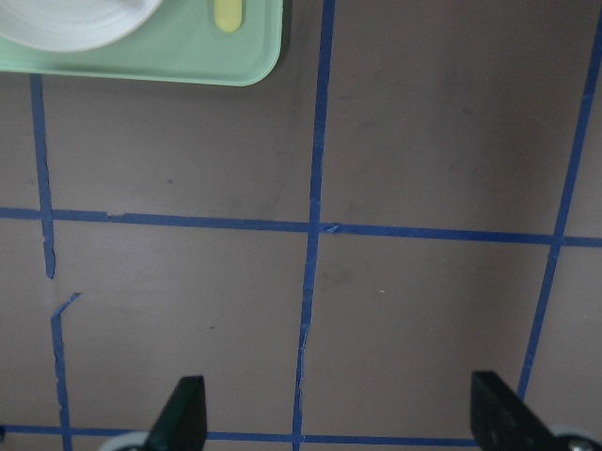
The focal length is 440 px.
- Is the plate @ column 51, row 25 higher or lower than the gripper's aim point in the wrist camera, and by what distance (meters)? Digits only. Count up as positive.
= +0.198
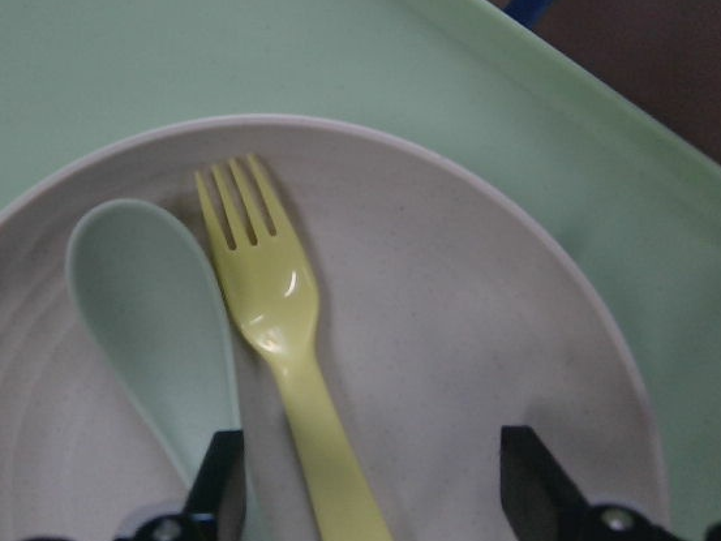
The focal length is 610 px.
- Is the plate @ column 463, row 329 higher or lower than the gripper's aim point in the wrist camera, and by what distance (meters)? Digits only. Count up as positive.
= +0.029
